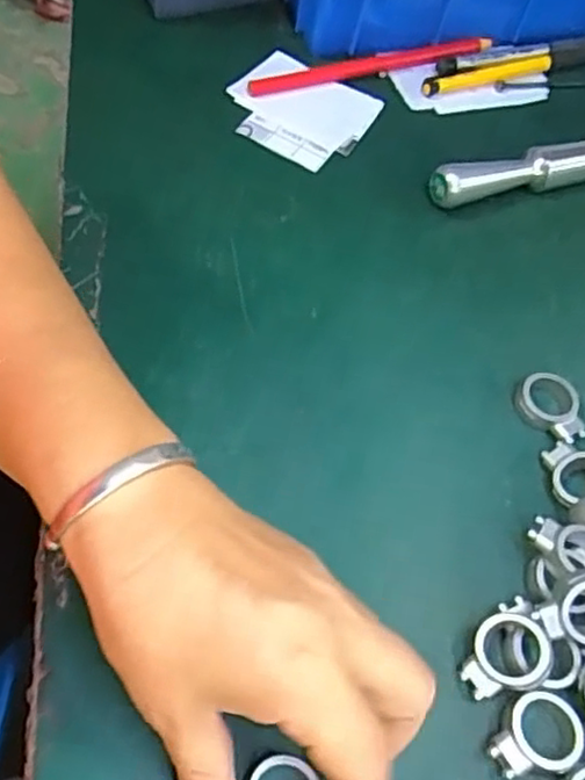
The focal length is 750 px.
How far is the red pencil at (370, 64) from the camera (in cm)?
45.2
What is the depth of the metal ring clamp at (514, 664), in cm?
27.8
